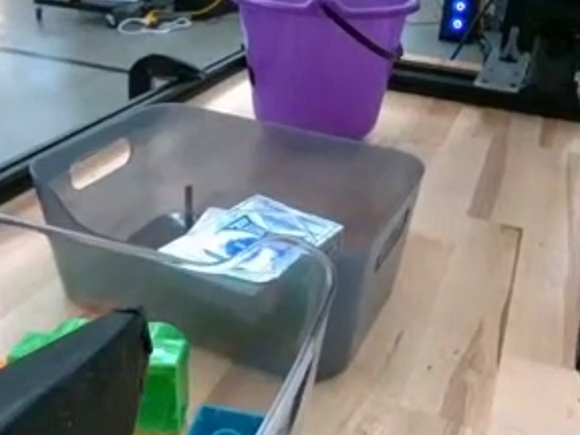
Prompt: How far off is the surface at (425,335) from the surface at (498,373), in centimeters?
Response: 4.5

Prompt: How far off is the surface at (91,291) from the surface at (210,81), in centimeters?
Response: 41.3

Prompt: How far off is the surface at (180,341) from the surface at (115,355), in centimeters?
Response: 16.9

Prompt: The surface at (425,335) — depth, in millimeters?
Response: 365

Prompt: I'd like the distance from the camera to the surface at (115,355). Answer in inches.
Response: 3.7

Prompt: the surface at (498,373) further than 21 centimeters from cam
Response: yes

